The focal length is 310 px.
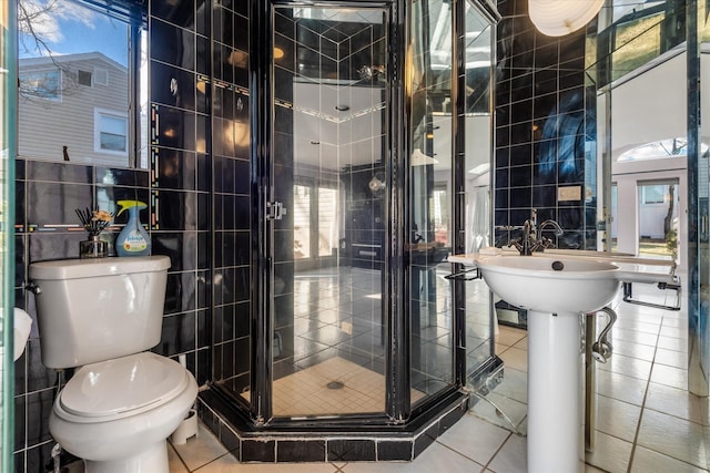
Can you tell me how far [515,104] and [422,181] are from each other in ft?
2.08

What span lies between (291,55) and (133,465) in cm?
224

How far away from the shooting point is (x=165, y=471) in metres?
1.19

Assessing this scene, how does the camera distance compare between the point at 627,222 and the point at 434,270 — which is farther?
the point at 434,270

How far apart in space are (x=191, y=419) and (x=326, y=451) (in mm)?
727

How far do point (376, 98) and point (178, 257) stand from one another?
1543 millimetres

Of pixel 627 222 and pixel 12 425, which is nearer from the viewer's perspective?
pixel 12 425

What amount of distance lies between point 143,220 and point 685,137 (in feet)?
7.82

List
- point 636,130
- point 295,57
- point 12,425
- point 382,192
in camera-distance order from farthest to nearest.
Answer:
point 295,57
point 382,192
point 636,130
point 12,425

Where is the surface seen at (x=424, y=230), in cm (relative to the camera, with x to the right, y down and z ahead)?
(38, -3, 173)

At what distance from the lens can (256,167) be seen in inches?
59.0

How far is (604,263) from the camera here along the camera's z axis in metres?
1.16

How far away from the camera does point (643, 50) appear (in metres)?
1.29

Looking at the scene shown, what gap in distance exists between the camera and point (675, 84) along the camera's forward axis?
3.99 feet

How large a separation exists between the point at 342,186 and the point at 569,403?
186 centimetres

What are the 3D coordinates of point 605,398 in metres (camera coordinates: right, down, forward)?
(1.11, 0.72, 1.38)

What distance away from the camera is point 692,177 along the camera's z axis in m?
1.20

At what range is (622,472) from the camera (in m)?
1.28

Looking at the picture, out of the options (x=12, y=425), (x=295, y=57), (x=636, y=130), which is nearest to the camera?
(x=12, y=425)

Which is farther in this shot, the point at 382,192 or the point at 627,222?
the point at 382,192

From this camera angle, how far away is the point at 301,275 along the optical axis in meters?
2.22

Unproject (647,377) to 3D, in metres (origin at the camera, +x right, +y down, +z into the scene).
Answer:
(1.22, 0.59, 1.30)

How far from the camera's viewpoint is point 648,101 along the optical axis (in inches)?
49.9
